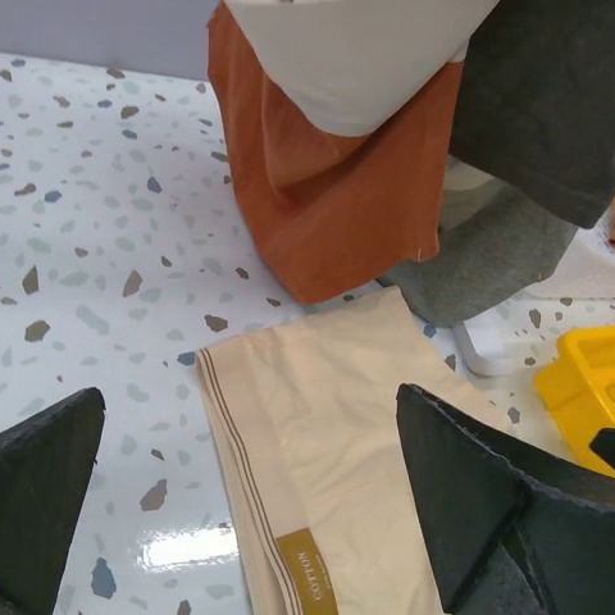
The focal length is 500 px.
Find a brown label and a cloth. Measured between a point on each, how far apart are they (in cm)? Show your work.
Brown label: pixel (309, 569), depth ≈ 30.9 cm
Cloth: pixel (335, 449), depth ≈ 36.4 cm
Offset in the image plane ≈ 6.4 cm
Depth offset = 36.4 − 30.9 = 5.5 cm
Distance = √(offset in the image plane² + depth offset²) = √(6.4² + 5.5²) = 8.4 cm
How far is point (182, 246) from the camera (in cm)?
43.3
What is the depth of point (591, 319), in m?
0.526
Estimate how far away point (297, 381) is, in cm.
38.7
